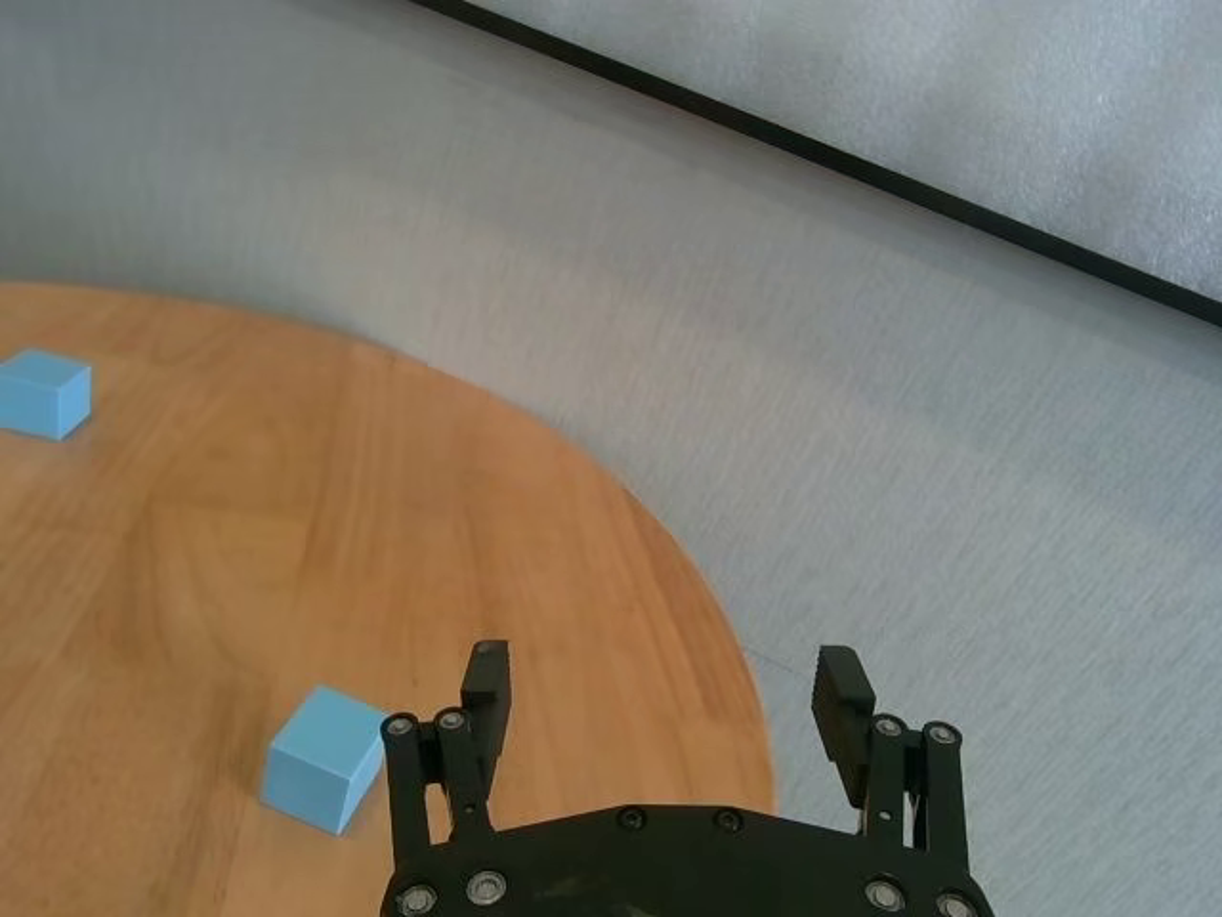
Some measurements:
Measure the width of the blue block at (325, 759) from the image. About 0.035 m
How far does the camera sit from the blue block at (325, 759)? About 0.244 m
